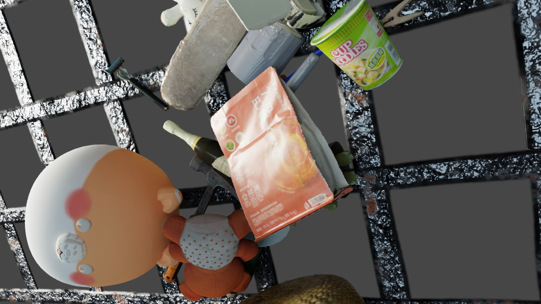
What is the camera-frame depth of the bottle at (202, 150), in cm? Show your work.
Edge pixels: (165, 121), (230, 175)
Actual size across the view ≈ 16.1 cm
Size in the image = √((230 − 165)² + (175 − 121)²) = 85 px
Focal length ≈ 390 px
Depth = focal length × actual size ÷ size in the image = 390 × 16.1 ÷ 85 = 73.9 cm
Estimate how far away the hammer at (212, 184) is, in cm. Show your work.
Edge pixels: (198, 156), (168, 282)
Actual size across the view ≈ 27.0 cm
Size in the image = √((198 − 168)² + (282 − 156)²) = 130 px
Depth = focal length × actual size ÷ size in the image = 390 × 27.0 ÷ 130 = 81.0 cm
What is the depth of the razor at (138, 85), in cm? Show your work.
Edge pixels: (115, 60), (166, 111)
Actual size across the view ≈ 14.2 cm
Size in the image = √((166 − 115)² + (111 − 60)²) = 72 px
Depth = focal length × actual size ÷ size in the image = 390 × 14.2 ÷ 72 = 76.9 cm
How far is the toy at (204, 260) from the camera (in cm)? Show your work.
Edge pixels: (167, 249), (259, 249)
Actual size across the view ≈ 16.1 cm
Size in the image = 259 − 167 = 92 px
Depth = focal length × actual size ÷ size in the image = 390 × 16.1 ÷ 92 = 68.3 cm
